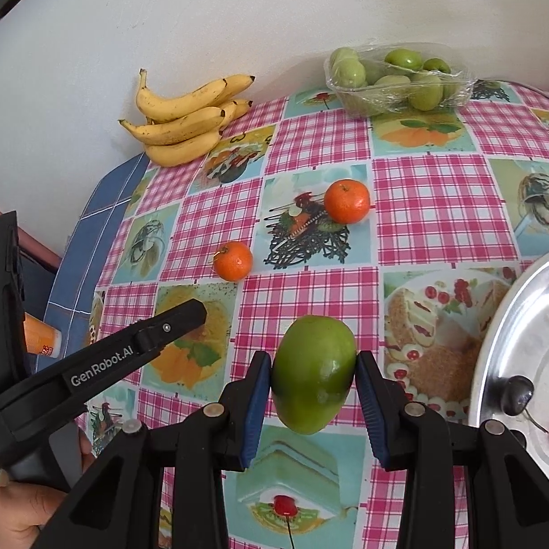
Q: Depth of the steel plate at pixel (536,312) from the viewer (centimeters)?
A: Somewhere near 15.8 centimeters.
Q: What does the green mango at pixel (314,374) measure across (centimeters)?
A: 3.3 centimeters, roughly.
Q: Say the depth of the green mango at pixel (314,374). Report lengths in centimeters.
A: That's 10.4 centimeters.
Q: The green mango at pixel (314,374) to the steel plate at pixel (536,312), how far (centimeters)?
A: Approximately 18.2 centimeters.
